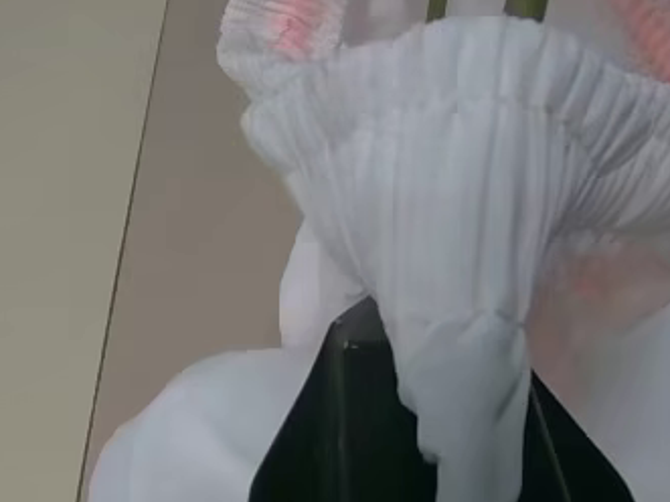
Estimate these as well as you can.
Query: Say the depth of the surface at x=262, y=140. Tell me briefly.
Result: The depth of the surface at x=262, y=140 is 0.08 m.
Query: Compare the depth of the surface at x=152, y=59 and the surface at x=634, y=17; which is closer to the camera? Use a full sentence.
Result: Comparing the surface at x=152, y=59 with the surface at x=634, y=17, the nearer to the camera is the surface at x=634, y=17.
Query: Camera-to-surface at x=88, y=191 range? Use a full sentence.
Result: Looking through the camera, the surface at x=88, y=191 is about 0.39 m away.
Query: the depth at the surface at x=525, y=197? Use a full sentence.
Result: In this image, the depth of the surface at x=525, y=197 is roughly 0.07 m.
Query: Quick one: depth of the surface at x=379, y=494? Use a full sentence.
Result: The distance between the camera and the surface at x=379, y=494 comes out to 0.06 m.
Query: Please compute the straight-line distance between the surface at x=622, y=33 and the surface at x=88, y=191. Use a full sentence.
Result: As the crow flies, the surface at x=622, y=33 to the surface at x=88, y=191 is 0.31 m.
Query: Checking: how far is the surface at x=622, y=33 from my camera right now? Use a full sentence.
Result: By my estimate, the surface at x=622, y=33 is 0.12 m from the camera.
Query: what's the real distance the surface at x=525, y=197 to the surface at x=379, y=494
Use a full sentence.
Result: The real-world distance between the surface at x=525, y=197 and the surface at x=379, y=494 is approximately 0.03 m.
